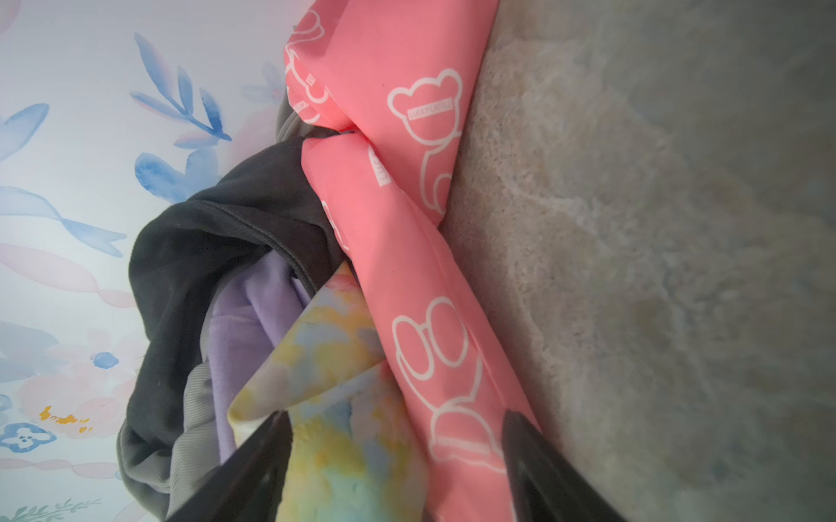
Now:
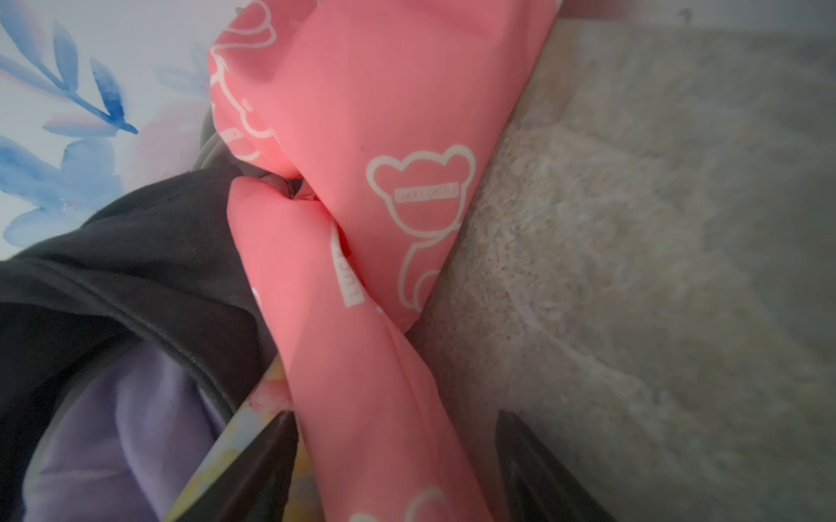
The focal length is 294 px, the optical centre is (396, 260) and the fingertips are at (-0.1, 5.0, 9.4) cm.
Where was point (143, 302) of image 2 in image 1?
[258, 219]
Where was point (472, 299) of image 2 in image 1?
[478, 193]
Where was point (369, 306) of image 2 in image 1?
[395, 186]
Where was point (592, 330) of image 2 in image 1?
[551, 177]
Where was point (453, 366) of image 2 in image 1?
[470, 253]
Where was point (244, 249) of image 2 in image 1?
[314, 178]
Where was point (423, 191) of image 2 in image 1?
[427, 108]
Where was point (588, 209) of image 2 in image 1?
[539, 91]
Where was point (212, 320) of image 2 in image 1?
[298, 231]
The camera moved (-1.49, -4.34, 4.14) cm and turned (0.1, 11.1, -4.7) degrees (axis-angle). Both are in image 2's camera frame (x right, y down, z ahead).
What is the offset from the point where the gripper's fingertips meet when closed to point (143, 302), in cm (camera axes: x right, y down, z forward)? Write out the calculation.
In image 1: (258, 219)
Lens distortion: small
Without the rotation = (258, 219) rotated by (-0.1, -11.1, 4.7) degrees = (185, 200)
Shift in y = 200 - 302 = -102 px
Pixels from centre = 200 - 260 = -60 px
Depth = (focal length * move down - pixels from centre * move ahead) / shift = (294 * (-4.34) - (-60) * 4.14) / (-102) = (-1275.96 - (-248.4)) / (-102) = -1027.56 / (-102) = 10.1 cm
Right of the camera = (x - centre x) * depth / focal length = (143 - 396) * 10.1 / 294 = -8.7 cm
Down from the camera = (y - centre y) * depth / focal length = (302 - 260) * 10.1 / 294 = 1.4 cm
Offset = (right, down, depth) - fingertips = (-8.7, 1.4, 10.1) - (-0.1, 5.0, 9.4) = (-8.6, -3.6, 0.7) cm
Between the fingers? no
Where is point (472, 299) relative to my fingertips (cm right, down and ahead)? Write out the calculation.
In image 1: (478, 193)
Lens distortion: small, but non-square pixels can throw off triangulation
Depth by eye ≈ 11.3 cm
Right of the camera = (x - centre x) * depth / focal length = (472 - 396) * 11.3 / 294 = 2.9 cm
Down from the camera = (y - centre y) * depth / focal length = (299 - 260) * 11.3 / 294 = 1.5 cm
Offset = (right, down, depth) - fingertips = (2.9, 1.5, 11.3) - (-0.1, 5.0, 9.4) = (3.0, -3.5, 1.9) cm
Between the fingers? no
